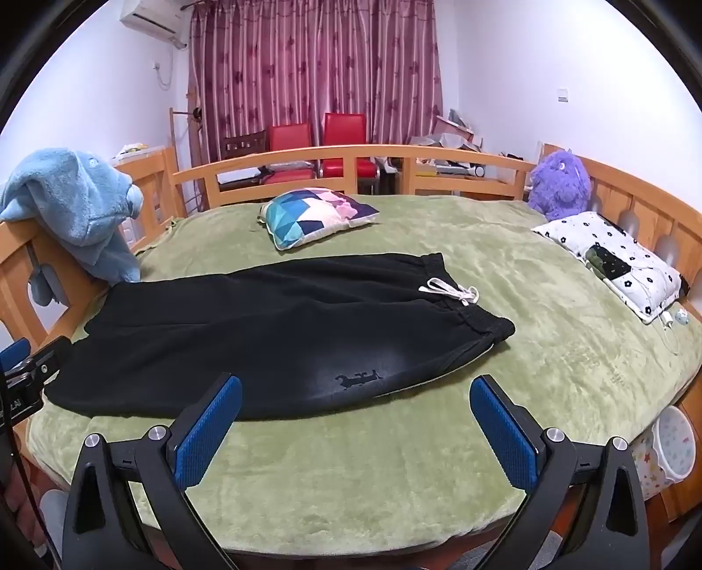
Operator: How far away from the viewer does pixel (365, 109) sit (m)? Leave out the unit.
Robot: 1.995
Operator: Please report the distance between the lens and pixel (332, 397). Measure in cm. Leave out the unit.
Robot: 34.6
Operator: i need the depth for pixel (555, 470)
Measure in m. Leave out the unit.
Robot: 0.050
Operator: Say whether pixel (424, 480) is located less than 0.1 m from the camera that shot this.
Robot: No.
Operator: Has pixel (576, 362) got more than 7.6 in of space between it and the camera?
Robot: Yes.
